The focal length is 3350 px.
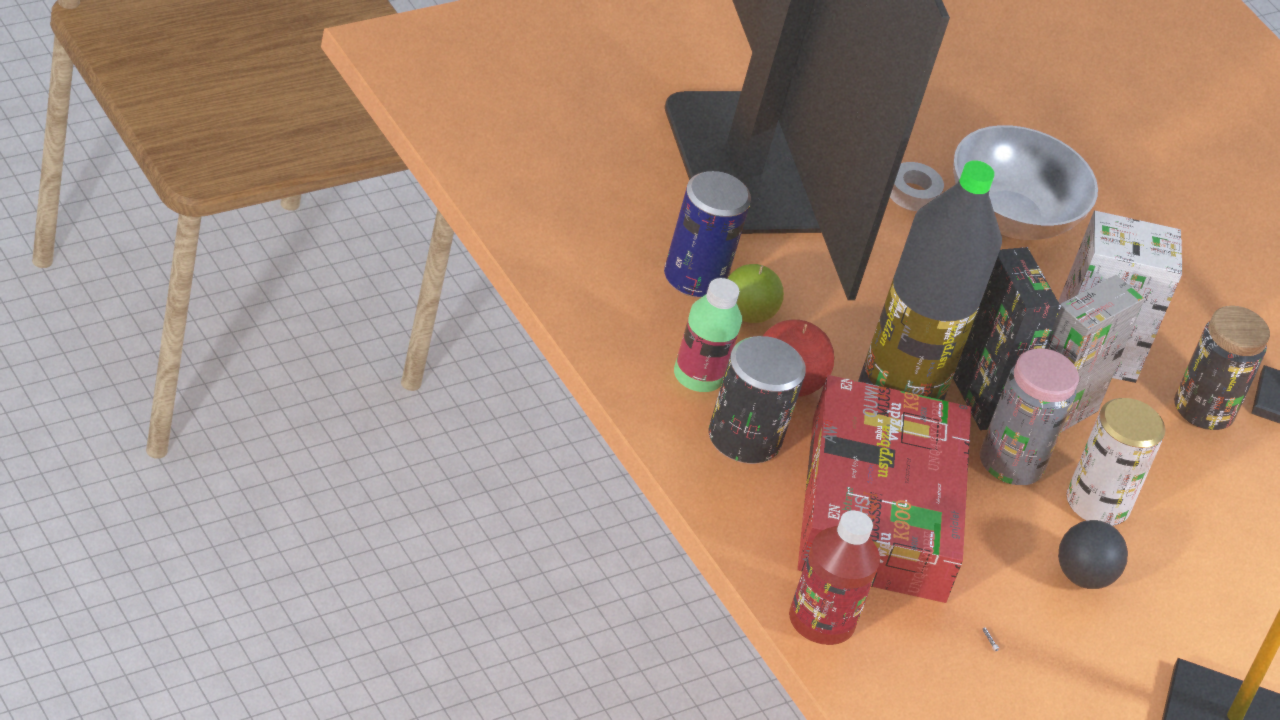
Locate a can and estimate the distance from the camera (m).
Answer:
(756,399), 3.203 m

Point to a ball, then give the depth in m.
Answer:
[1093,554], 3.193 m

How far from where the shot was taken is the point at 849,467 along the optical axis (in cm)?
320.3

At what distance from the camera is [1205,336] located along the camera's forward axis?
337.7 centimetres

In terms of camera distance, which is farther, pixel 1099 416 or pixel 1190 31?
pixel 1190 31

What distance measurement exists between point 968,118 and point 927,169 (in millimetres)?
137

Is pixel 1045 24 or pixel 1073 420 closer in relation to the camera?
pixel 1073 420

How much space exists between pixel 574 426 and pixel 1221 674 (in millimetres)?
1569

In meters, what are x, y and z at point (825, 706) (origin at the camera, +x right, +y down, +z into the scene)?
(0.170, 0.317, 3.065)

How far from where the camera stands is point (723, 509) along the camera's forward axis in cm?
321.8

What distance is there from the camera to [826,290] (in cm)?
347.2

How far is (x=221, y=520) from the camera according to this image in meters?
4.340

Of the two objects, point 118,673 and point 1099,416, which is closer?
point 1099,416

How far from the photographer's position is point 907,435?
10.665 ft

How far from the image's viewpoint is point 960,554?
10.334 ft

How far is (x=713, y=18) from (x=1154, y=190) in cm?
52.7

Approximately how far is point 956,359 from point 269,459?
1.396m

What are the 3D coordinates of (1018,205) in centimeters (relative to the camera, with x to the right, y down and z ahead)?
(41.0, -16.7, 362.6)

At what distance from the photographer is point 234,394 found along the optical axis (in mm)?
4505
